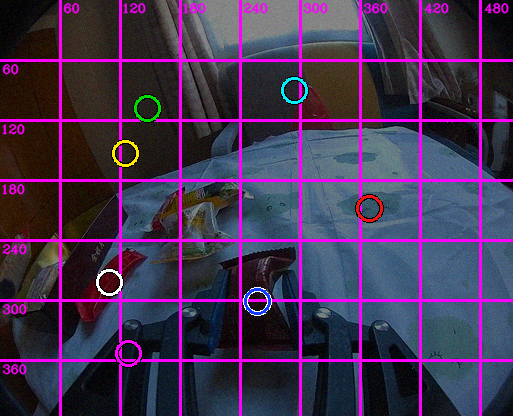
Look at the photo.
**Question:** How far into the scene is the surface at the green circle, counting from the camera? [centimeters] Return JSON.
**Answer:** {"answer_cm": 110.3}

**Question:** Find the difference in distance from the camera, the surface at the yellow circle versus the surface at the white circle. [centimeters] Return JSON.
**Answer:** {"answer_cm": 116.9}

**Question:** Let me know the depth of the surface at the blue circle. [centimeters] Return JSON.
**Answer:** {"answer_cm": 9.1}

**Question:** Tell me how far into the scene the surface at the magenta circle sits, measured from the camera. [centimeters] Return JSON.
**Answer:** {"answer_cm": 4.8}

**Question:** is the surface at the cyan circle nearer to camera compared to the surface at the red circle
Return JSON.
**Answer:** {"answer": false}

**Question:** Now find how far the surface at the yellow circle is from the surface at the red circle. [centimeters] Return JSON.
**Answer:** {"answer_cm": 178.4}

